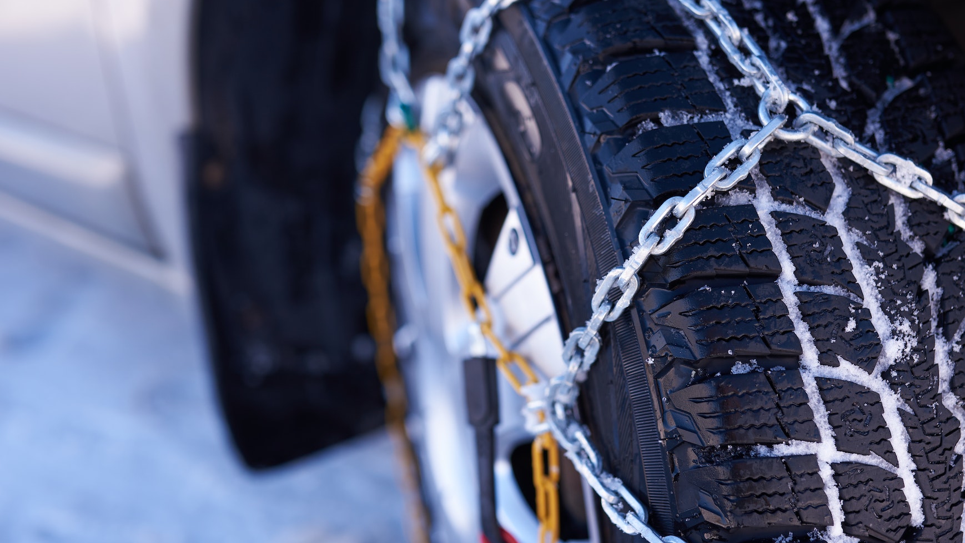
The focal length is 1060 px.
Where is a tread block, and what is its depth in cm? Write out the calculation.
Position in the image: (726, 320)
Endpoints: (643, 304), (793, 332)
Apparent size = √((793 - 643)² + (332 - 304)²) = 153 px
True size ≈ 5.0 cm
Distance = focal length · true size / apparent size = 1060 · 5.0 / 153 = 34.6 cm
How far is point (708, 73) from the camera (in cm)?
37.3
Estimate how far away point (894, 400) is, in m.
0.353
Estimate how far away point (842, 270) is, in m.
0.356
